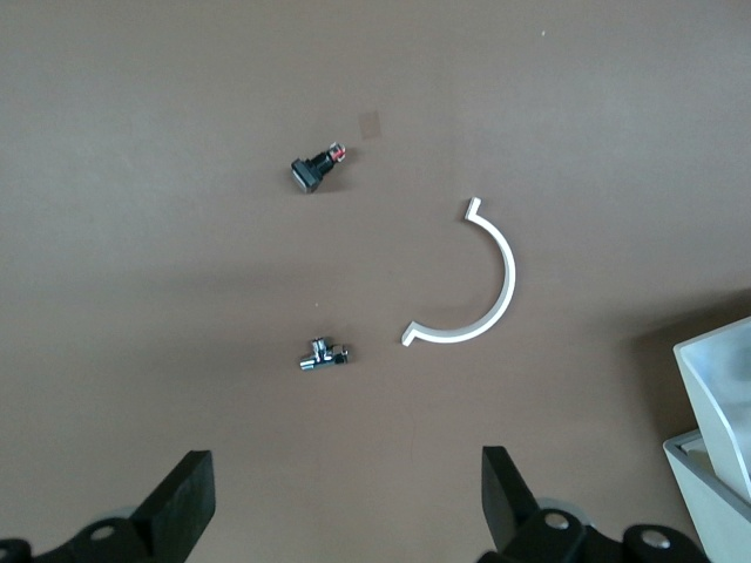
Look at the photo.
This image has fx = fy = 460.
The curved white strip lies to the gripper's right.
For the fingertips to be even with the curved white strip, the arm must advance 15.3 inches.
